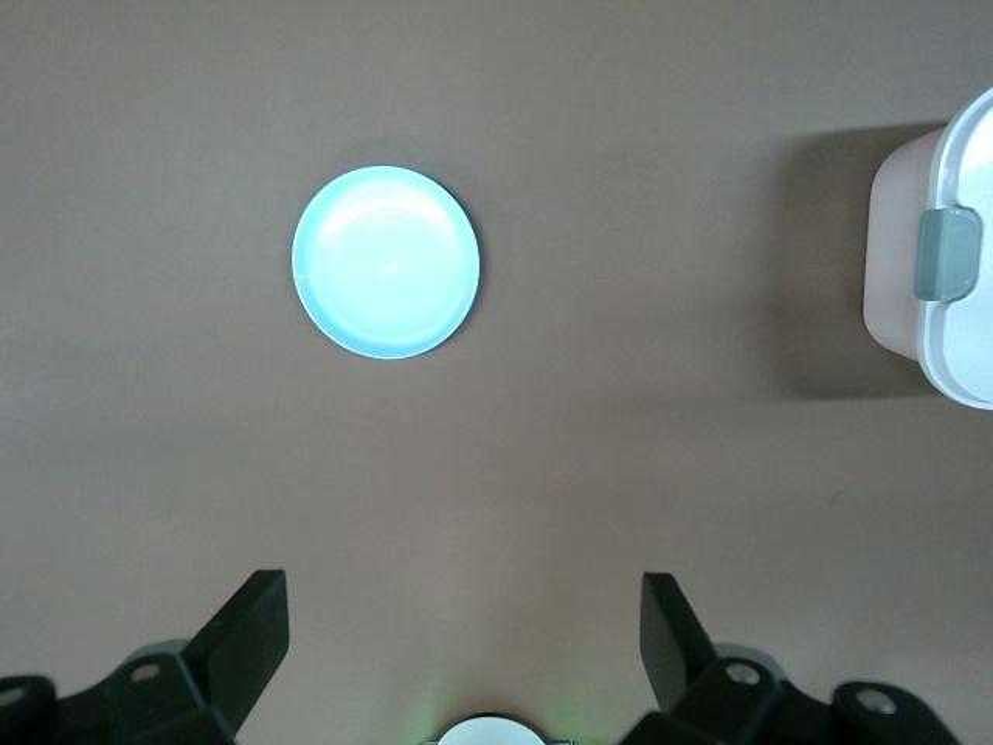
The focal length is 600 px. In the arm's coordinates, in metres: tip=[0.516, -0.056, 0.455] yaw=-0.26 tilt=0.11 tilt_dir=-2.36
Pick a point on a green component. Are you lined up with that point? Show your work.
Green component: pixel (950, 236)
Going straight down, the gripper lands at: (516, 358)
Error right in the picture ≈ 0.312 m
Error up in the picture ≈ 0.107 m
Picture right, in the arm's axes = (cos(yaw), sin(yaw)) = (cos(-0.26), sin(-0.26)) = (0.966, -0.257)
Picture up, in the arm's axes = (-sin(yaw), cos(yaw)) = (0.257, 0.966)
Move = error right × picture right + error up × picture up = 0.312 × (0.966, -0.257) + 0.107 × (0.257, 0.966) = (0.329, 0.023) m
New position = tip + move = (0.516, -0.056) + (0.329, 0.023) = (0.845, -0.033) m
Length of the move = √(0.329² + 0.023²) = 0.330 m
Lined up (within 0.02 m)? 0.330 ≥ 0.02, so no
